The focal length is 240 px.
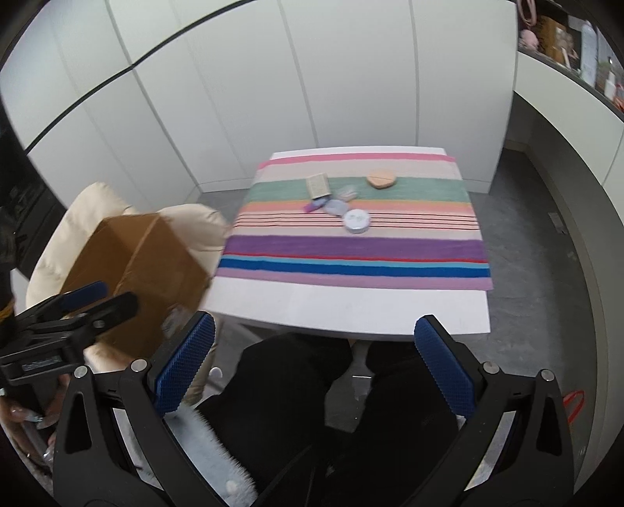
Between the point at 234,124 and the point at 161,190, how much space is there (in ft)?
1.957

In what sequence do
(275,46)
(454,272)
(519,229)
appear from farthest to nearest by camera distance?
(519,229), (275,46), (454,272)

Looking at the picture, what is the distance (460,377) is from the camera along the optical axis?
6.6 cm

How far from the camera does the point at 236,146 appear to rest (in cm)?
117.3

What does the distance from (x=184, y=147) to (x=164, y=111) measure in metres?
0.274

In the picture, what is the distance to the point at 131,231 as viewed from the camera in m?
0.473

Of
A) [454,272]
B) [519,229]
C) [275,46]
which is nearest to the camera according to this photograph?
[454,272]

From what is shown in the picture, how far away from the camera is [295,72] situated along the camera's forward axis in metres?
0.791

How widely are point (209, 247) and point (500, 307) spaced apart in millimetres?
1033

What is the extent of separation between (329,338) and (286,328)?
0.078m

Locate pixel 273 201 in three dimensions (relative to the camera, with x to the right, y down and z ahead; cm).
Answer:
(-10.0, -11.4, 59.5)

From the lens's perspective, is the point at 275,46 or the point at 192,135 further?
the point at 192,135

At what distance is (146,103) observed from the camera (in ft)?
3.064

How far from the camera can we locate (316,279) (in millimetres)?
440

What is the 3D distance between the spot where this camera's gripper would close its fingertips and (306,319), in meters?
0.284

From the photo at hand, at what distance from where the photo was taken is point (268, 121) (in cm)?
101.2

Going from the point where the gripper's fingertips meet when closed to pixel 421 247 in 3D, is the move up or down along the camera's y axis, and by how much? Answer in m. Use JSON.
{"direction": "up", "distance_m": 0.035}

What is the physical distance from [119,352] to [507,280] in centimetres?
122.9

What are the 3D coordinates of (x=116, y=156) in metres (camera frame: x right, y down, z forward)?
(-0.993, -0.452, 0.846)

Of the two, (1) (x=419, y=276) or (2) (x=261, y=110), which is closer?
(1) (x=419, y=276)

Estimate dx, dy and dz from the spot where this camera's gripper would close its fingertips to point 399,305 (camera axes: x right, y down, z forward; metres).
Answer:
(0.145, 0.063, 0.247)

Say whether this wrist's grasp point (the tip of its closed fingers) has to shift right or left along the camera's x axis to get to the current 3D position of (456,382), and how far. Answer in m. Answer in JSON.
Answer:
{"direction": "right", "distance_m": 0.053}

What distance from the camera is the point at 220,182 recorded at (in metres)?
1.429

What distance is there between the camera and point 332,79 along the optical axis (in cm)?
79.0

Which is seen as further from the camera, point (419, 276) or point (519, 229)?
point (519, 229)

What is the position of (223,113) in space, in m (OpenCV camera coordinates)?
(-0.441, -0.658, 1.004)

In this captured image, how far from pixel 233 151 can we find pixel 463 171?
3.956 ft
